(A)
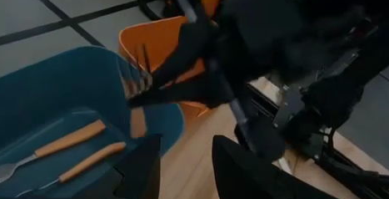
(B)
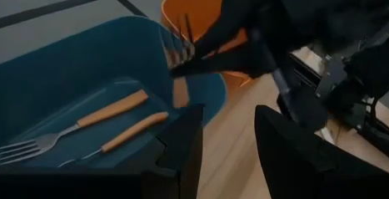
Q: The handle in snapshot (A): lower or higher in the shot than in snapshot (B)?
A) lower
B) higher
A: A)
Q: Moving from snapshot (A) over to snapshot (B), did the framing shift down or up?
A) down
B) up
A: A)
